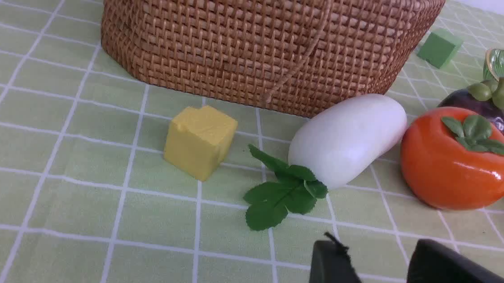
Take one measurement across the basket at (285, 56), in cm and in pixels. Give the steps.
Physical span ~ 24.6 cm
Edges: (113, 58), (407, 58)
Span in pixels = 407 - 113 = 294 px
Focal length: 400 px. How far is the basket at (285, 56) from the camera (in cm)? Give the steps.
Distance from the camera = focal length * physical span / span in pixels = 400 * 24.6 / 294 = 33.5 cm
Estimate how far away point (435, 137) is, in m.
0.292
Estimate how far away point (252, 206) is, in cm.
26.5
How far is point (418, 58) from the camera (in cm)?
52.6
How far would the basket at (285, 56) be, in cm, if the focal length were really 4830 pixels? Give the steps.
Distance from the camera = focal length * physical span / span in pixels = 4830 * 24.6 / 294 = 404.1 cm
